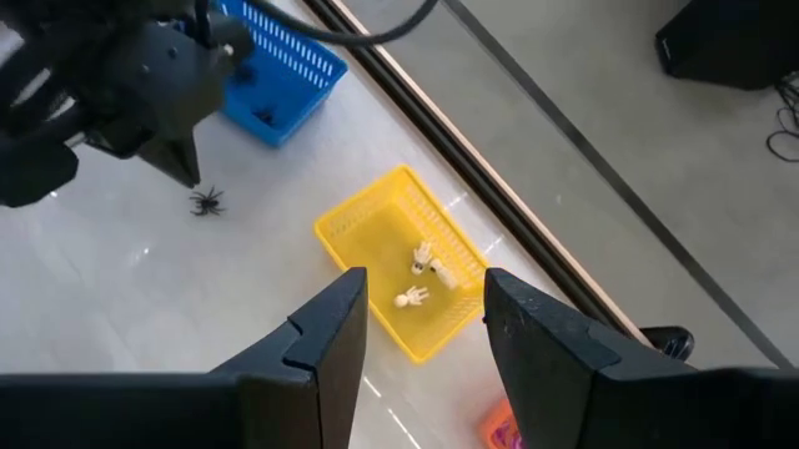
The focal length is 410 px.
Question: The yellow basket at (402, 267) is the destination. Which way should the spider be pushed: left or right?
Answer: right

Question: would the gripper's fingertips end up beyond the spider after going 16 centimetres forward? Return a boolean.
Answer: false

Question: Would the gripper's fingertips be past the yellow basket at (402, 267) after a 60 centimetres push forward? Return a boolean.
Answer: true

